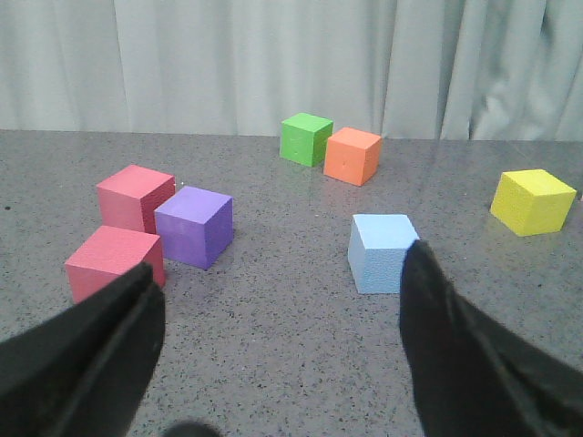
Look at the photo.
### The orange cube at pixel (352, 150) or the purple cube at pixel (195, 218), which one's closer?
The purple cube.

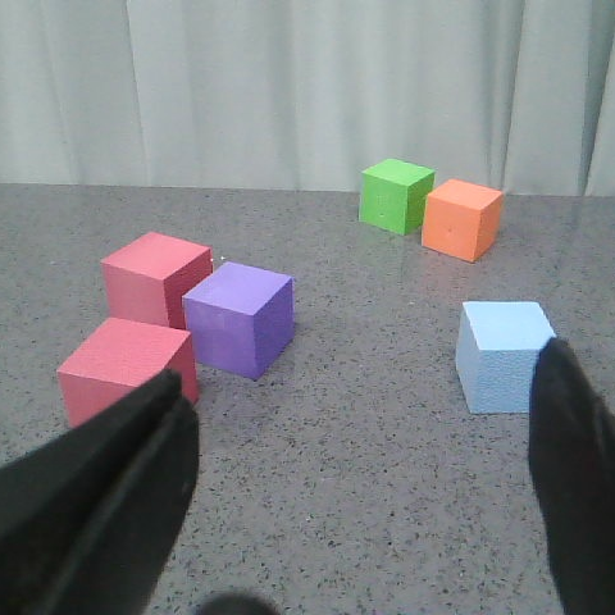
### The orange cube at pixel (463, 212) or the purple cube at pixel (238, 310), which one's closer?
The purple cube.

